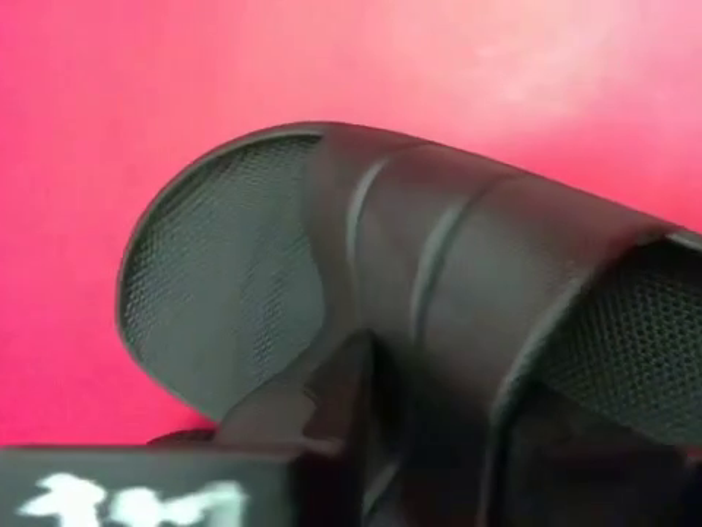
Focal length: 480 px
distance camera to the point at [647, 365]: 9.7cm
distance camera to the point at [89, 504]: 3.5cm
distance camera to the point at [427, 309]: 8.4cm
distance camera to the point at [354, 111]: 14.2cm
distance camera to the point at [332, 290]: 11.2cm
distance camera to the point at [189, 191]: 12.6cm
